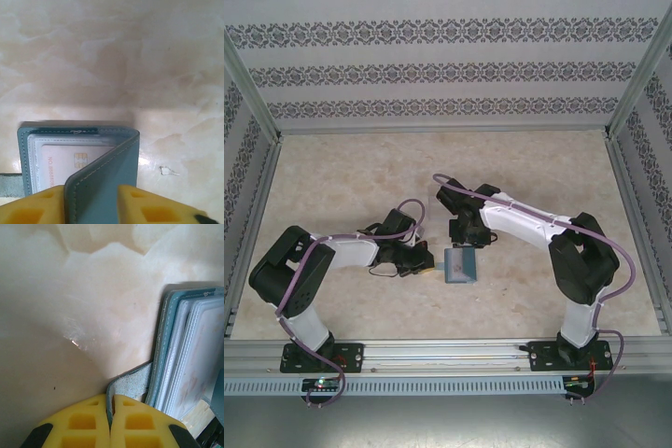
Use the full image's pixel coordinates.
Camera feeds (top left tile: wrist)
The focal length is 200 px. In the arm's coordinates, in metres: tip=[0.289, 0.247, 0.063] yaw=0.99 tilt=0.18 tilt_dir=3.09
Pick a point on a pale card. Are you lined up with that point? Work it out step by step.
Pale card: pixel (62, 164)
Going straight down, the gripper lands at: (93, 194)
Error right in the picture ~ -0.025 m
Error up in the picture ~ -0.011 m (measured in the arm's xy plane; from this camera angle, the point appears above the landing spot)
Picture right, in the arm's axes = (cos(yaw), sin(yaw)) = (cos(0.99), sin(0.99)) = (0.549, 0.836)
Picture up, in the arm's axes = (-sin(yaw), cos(yaw)) = (-0.836, 0.549)
Move = error right * picture right + error up * picture up = -0.025 * (0.549, 0.836) + (-0.011) * (-0.836, 0.549) = (-0.005, -0.027) m
New position = tip + move = (0.289, 0.247) + (-0.005, -0.027) = (0.284, 0.220) m
Length of the move = sqrt((-0.005)**2 + (-0.027)**2) = 0.027 m
Lined up (within 0.02 m)? 0.027 >= 0.02, so no
